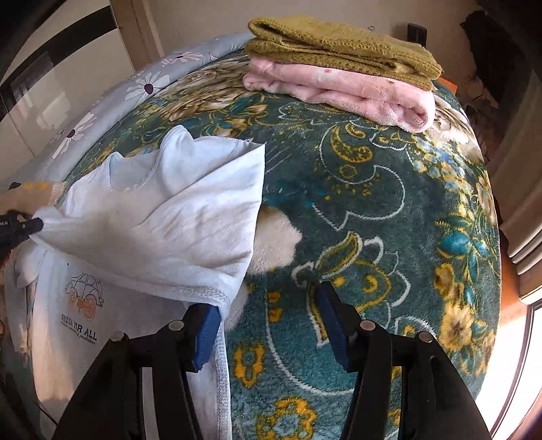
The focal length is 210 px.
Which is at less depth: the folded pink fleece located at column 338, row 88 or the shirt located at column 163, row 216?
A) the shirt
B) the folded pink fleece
A)
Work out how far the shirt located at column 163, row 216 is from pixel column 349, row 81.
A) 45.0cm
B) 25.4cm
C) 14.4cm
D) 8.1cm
B)
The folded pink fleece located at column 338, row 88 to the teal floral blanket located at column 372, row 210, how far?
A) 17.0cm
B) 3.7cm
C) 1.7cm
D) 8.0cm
A)
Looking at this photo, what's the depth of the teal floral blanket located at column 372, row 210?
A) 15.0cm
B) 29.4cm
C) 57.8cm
A)
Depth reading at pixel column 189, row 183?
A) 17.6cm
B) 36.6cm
A)
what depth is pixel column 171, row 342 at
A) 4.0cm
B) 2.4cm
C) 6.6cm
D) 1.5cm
C)
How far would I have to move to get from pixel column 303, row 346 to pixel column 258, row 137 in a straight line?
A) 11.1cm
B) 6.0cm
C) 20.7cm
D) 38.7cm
C)
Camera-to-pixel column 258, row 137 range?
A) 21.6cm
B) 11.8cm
A)
